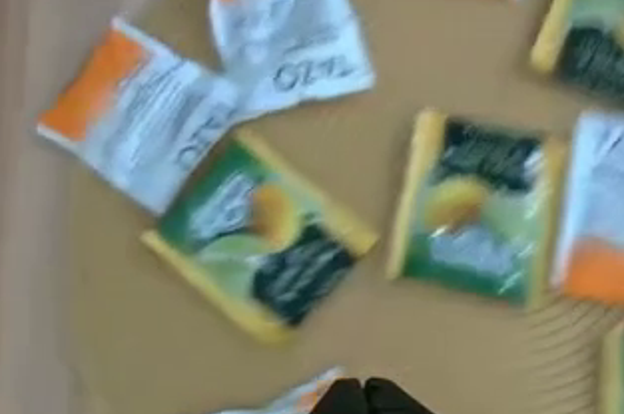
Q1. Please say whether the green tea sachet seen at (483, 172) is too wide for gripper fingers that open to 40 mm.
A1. yep

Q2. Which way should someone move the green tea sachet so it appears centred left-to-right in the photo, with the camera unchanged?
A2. left

